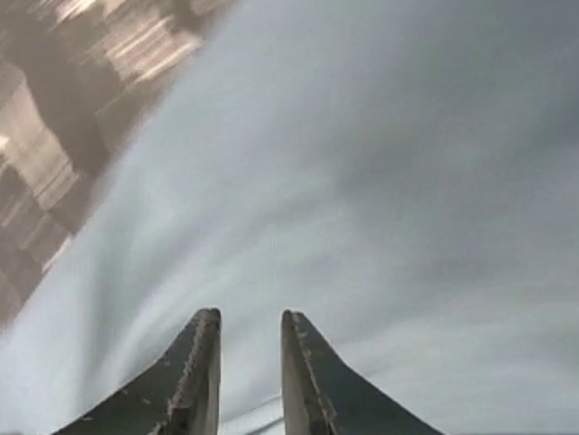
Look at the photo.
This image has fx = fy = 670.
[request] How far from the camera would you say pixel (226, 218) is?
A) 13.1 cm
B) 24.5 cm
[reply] B
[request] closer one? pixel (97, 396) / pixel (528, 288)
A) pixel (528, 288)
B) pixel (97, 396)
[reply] A
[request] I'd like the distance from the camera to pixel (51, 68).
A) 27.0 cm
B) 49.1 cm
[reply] A
